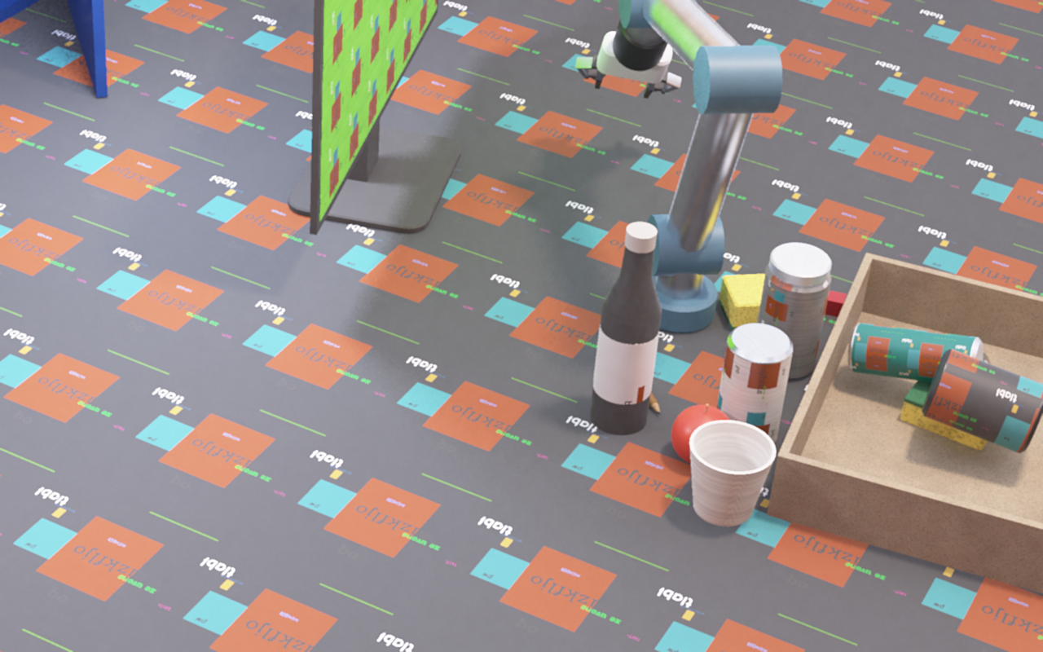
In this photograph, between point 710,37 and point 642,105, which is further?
point 642,105

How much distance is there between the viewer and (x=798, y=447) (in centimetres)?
210.7

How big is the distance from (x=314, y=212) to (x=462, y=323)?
205 millimetres

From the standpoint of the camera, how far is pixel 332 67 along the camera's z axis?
220.2cm

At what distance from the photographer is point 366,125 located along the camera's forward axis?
2.413 metres

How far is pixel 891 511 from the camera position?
6.635ft

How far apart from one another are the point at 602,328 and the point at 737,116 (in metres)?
0.249

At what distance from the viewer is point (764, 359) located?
208.6 cm

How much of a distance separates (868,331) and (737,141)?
26.2 centimetres

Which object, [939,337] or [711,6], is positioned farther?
[711,6]

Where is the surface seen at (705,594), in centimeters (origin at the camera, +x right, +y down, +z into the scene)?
(17.2, 25.2, 197.5)

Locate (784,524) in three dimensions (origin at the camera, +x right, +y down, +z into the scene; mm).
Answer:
(258, 195, 2068)

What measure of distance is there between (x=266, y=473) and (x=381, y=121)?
0.715 meters

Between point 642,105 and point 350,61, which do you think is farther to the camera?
point 642,105

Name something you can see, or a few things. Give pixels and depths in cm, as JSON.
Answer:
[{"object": "cup", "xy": [728, 470], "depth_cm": 209.3}, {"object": "bottle", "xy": [627, 340], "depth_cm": 209.7}]

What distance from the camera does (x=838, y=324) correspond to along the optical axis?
222.7 cm

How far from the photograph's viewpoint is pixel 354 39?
89.61 inches

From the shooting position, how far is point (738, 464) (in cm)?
208.7
